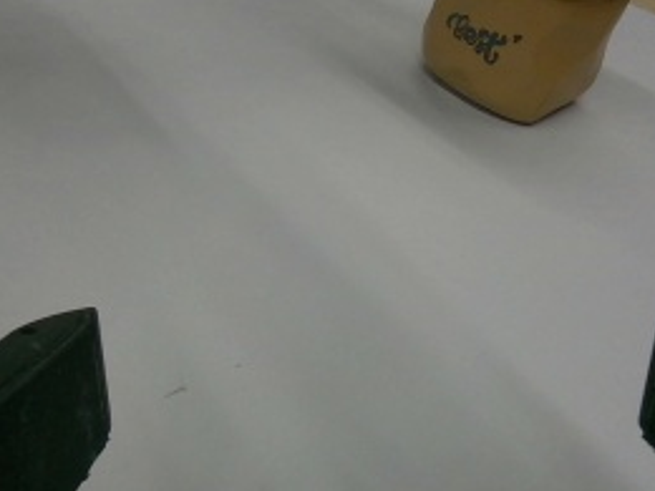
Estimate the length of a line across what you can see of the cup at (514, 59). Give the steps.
Real span ≈ 7.9 cm
Endpoints: (424, 59), (600, 59)
Span in pixels = 600 − 424 = 176 px
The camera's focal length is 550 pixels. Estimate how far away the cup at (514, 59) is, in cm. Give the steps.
Distance = focal length × real span / span in pixels = 550 × 7.9 / 176 = 24.7 cm
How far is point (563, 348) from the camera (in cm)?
17.5
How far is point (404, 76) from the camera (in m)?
0.278
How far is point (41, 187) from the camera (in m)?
0.206
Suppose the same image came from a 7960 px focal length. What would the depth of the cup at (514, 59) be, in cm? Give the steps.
Distance = focal length × real span / span in pixels = 7960 × 7.9 / 176 = 357.3 cm
